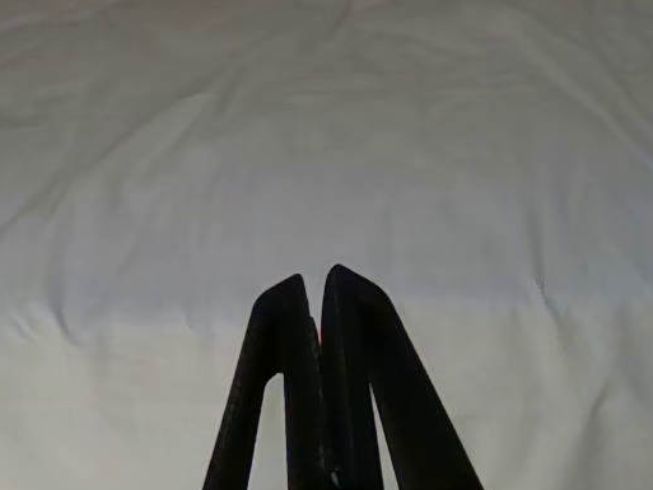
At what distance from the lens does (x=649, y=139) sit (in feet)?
1.39

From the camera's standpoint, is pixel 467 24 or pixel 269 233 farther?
pixel 467 24

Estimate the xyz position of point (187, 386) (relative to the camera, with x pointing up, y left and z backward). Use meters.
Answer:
(-0.069, 0.069, -0.398)

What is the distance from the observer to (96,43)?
56.2cm

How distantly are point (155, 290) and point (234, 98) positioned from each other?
134mm

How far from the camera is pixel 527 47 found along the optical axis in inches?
19.45

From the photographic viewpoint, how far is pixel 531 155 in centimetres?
42.4

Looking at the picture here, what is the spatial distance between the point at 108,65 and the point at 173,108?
8.9 centimetres

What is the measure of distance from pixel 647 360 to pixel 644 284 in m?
0.04

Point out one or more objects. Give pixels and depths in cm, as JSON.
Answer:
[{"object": "white duvet", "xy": [242, 122], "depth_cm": 45.6}]

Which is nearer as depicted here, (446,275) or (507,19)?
(446,275)

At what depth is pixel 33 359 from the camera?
0.40m

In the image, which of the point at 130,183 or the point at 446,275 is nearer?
the point at 446,275

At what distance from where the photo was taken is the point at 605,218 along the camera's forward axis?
0.40 m

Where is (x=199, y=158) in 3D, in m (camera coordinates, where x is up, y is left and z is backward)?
(0.045, 0.068, -0.438)

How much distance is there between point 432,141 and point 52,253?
200 millimetres

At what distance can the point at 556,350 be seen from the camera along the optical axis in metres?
0.39

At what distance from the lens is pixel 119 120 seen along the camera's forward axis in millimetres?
474
